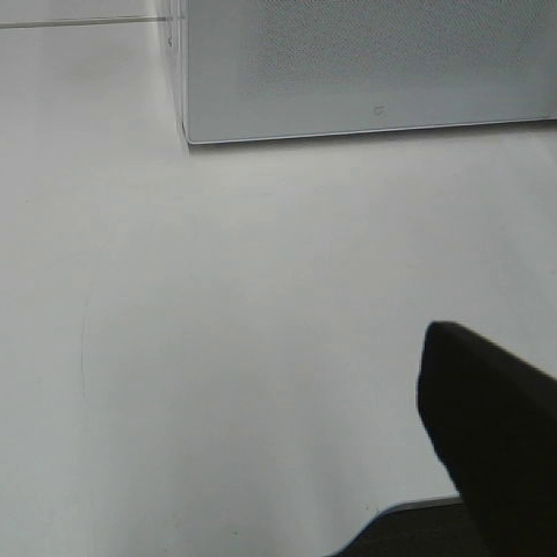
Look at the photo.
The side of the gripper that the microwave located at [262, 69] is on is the right.
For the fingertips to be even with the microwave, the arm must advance 384 millimeters.
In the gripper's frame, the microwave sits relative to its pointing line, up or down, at 47 millimeters up.
